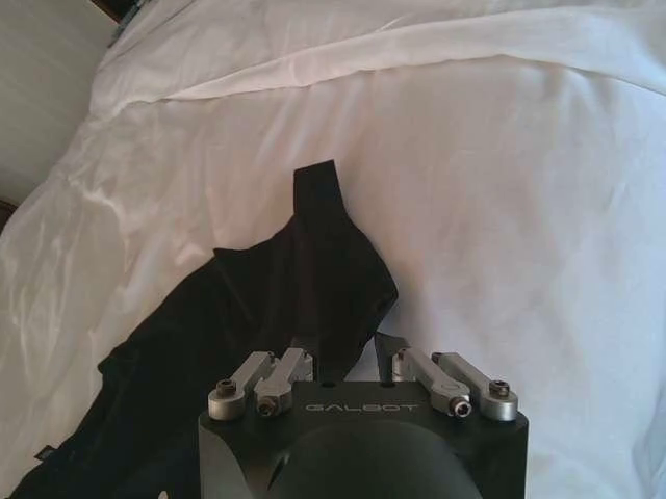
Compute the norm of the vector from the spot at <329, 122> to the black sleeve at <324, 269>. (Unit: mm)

173 millimetres

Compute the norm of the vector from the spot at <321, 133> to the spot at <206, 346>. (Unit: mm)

222 millimetres

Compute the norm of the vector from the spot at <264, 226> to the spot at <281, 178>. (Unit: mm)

51 millimetres

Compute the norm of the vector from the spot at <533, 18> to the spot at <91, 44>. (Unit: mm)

3662 millimetres

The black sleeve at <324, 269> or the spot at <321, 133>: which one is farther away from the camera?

That would be the spot at <321, 133>.

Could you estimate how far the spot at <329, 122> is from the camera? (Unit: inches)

It's 15.2 inches away.

